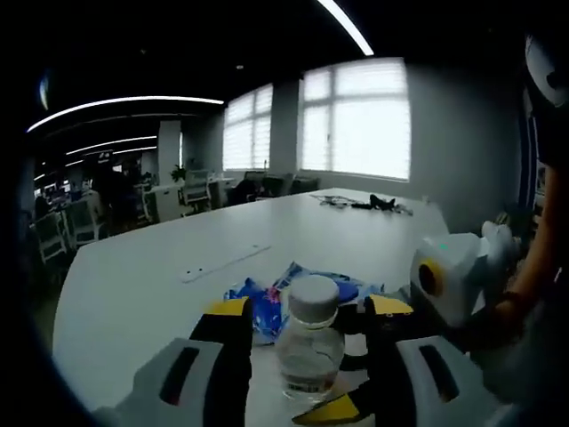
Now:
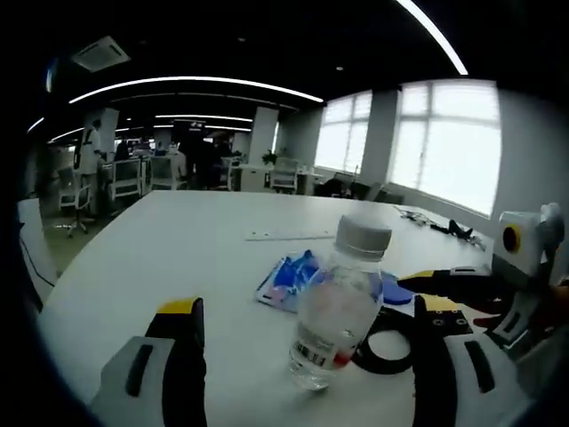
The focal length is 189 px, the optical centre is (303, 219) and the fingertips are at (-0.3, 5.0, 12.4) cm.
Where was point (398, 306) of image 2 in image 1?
[350, 301]
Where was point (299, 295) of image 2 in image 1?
[259, 330]
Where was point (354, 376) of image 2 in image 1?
[340, 378]
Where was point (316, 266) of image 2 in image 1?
[260, 290]
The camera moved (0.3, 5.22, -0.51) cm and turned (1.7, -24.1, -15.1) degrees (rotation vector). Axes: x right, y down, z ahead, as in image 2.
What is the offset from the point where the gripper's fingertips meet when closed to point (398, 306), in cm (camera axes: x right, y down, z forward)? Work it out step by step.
In image 1: (350, 301)
Lens distortion: too large to triangulate
Estimated depth ≈ 27.1 cm
Right of the camera ≈ 16.5 cm
Down from the camera ≈ 14.9 cm
Offset = (right, down, depth) - fingertips = (16.5, 14.9, 27.1) - (-0.3, 5.0, 12.4) = (16.8, 9.9, 14.7) cm
Between the fingers? no
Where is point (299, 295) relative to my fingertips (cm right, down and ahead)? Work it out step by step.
In image 1: (259, 330)
Lens distortion: too large to triangulate
Estimated depth ≈ 24.3 cm
Right of the camera ≈ -0.6 cm
Down from the camera ≈ 10.3 cm
Offset = (right, down, depth) - fingertips = (-0.6, 10.3, 24.3) - (-0.3, 5.0, 12.4) = (-0.3, 5.3, 11.9) cm
Between the fingers? no
